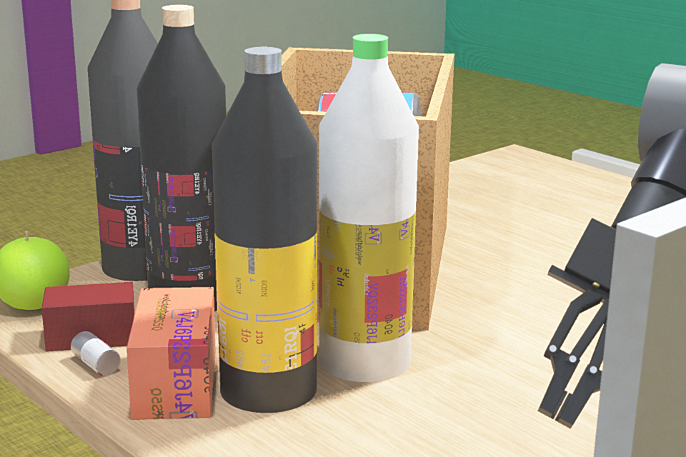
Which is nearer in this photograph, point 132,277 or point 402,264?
point 402,264

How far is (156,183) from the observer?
3.698ft

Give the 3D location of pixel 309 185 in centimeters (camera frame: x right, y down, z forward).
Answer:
(-2.8, -3.6, 93.7)

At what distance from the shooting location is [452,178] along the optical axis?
1.605 m

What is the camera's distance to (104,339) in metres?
1.099

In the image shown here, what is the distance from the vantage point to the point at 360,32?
17.110 ft

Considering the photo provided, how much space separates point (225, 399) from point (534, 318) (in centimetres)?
35.2

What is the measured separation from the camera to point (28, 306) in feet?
3.804

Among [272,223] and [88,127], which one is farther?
[88,127]

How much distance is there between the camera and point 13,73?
4.060 meters

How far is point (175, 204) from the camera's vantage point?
112.8 centimetres

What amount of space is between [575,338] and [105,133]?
53.3 cm

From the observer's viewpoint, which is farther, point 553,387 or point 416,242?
point 416,242

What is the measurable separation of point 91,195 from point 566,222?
2.587 m

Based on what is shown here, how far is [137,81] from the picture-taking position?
3.861 feet

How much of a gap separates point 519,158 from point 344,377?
29.28 inches

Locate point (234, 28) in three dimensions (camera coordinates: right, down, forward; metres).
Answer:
(-0.450, -0.834, 4.701)

